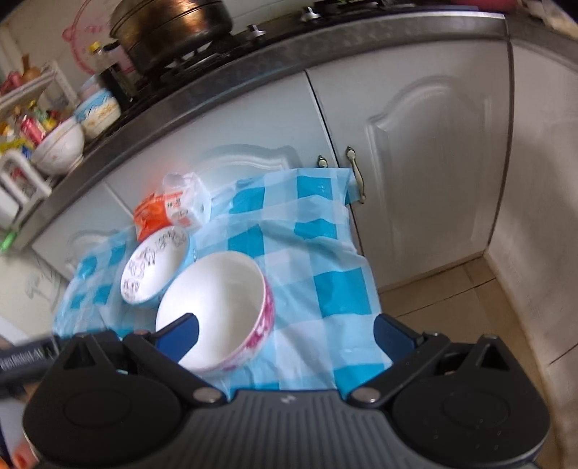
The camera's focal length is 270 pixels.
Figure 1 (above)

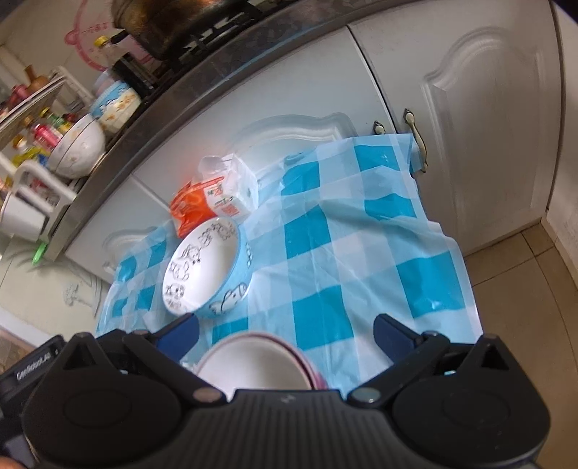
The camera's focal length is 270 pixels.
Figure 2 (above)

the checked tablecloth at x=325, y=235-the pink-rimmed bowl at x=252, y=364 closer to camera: The pink-rimmed bowl
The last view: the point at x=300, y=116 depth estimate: 33 cm
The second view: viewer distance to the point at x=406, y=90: 29 cm
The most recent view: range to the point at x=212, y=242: 31 cm
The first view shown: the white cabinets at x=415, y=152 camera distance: 41 cm
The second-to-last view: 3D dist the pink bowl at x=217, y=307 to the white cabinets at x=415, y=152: 41 cm
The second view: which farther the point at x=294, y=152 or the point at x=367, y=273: The point at x=294, y=152
